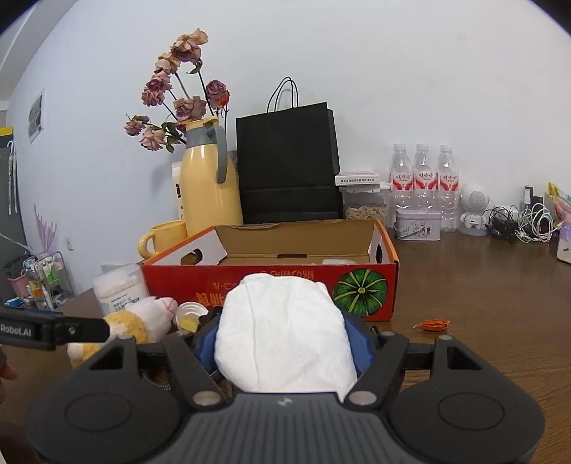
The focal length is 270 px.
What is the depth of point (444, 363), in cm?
6.6
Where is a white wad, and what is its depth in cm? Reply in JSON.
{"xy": [285, 332], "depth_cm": 10.3}
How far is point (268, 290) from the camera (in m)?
0.123
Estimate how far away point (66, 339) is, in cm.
12.0
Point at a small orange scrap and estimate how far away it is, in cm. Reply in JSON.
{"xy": [433, 324], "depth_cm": 24.2}
